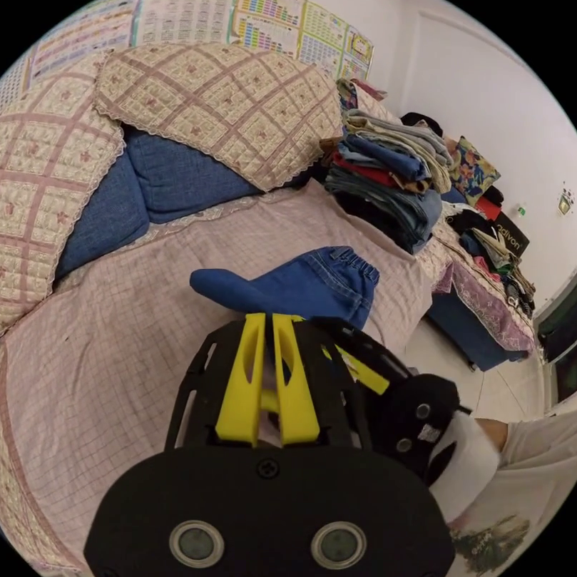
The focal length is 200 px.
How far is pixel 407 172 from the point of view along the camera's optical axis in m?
0.49

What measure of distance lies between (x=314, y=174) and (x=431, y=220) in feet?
1.69

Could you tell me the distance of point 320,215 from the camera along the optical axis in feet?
2.42

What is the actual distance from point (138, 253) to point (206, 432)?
56.9cm

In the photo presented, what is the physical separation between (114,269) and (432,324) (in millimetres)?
1916

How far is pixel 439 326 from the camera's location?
51.45 inches

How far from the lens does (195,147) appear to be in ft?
1.59

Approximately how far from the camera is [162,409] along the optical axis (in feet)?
0.83

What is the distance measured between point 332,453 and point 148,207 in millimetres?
736

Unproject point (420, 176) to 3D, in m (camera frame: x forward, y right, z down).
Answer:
(0.503, 0.409, -0.355)

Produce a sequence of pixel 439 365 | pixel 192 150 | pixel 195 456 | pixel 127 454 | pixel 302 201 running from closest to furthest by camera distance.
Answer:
pixel 195 456 < pixel 127 454 < pixel 192 150 < pixel 302 201 < pixel 439 365

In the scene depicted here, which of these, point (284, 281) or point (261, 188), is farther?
point (261, 188)

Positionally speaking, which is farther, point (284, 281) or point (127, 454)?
point (284, 281)

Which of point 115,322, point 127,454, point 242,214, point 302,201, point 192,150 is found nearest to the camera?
point 127,454

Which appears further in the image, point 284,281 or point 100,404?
point 284,281

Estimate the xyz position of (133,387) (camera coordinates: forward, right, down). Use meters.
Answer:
(0.257, -0.274, 0.168)

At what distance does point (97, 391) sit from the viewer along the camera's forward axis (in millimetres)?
224

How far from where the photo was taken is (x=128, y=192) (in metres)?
0.43

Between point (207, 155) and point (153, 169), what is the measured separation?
0.558 ft

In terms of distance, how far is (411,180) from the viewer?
1.751 feet

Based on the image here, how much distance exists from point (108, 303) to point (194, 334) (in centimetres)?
23.6

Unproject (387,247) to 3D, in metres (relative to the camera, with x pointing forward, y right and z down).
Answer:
(0.682, 0.358, -0.153)

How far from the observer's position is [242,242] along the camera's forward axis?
0.55 m
